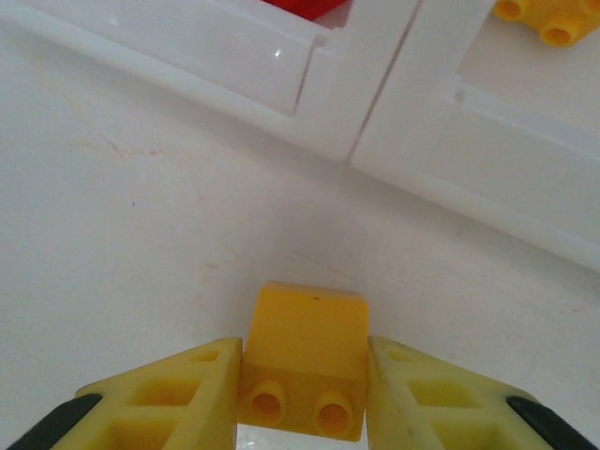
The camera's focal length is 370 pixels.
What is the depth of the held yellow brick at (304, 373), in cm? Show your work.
Actual size: about 3.8 cm
Edge pixels: (296, 432), (318, 288)
Size in the image = sqrt((318 - 296)^2 + (432 - 288)^2) = 146 px
Distance from the camera = focal length * actual size / size in the image = 370 * 3.8 / 146 = 9.6 cm
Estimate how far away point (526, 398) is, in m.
0.064
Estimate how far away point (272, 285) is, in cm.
11.1
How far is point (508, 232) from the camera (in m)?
0.089
